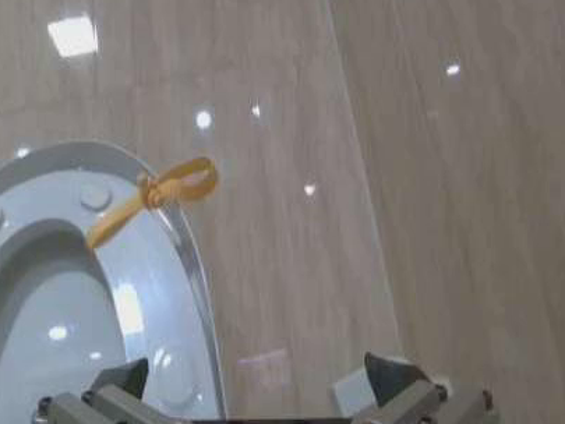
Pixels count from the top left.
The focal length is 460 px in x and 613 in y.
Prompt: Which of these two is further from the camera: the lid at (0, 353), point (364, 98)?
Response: Point (364, 98)

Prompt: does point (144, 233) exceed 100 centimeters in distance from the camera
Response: No

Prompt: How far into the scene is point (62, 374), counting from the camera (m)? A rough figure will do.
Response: Approx. 0.47 meters

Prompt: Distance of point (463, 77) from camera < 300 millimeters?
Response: No

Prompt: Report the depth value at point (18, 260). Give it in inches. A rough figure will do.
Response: Approx. 20 inches

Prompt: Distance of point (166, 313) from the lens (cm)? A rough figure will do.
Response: Approx. 43 centimeters

